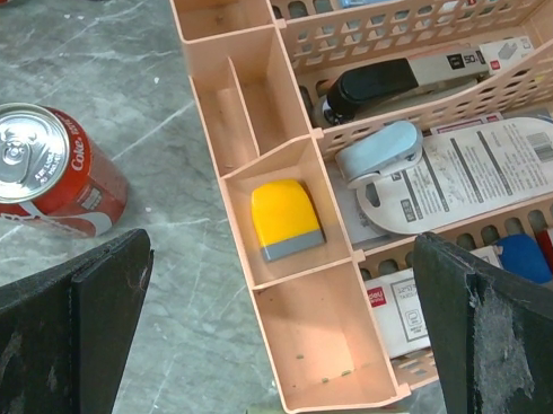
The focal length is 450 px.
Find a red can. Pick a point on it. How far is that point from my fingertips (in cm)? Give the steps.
Where the fingertips would meet: pixel (289, 235), depth ~ 14.9 cm
Red can: pixel (35, 172), depth ~ 22.5 cm
Forward = object depth - fingertip depth = 22.5 - 14.9 = 7.6 cm
Right of the fingertips ~ -13.1 cm
Down from the fingertips ~ -2.4 cm
Straight-line distance = sqrt(forward**2 + right**2 + down**2) = sqrt(7.6**2 + (-13.1)**2 + (-2.4)**2) = 15.3 cm
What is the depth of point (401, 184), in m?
0.34
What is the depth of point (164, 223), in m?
0.34
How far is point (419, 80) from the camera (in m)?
0.34
